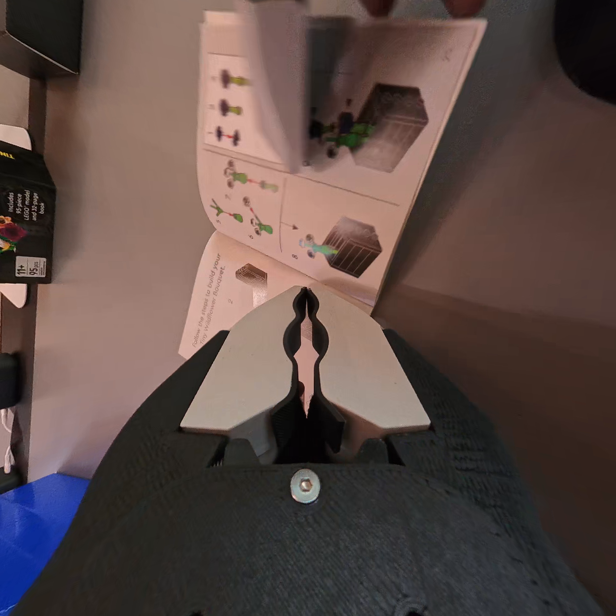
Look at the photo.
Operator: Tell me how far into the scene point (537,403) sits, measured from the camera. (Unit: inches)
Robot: 4 in
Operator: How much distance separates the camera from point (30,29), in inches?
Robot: 8 in
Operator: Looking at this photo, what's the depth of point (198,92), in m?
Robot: 0.18 m
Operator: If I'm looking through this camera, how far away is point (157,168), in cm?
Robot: 21 cm
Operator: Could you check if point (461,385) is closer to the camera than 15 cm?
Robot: Yes
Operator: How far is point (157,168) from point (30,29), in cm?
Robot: 16 cm
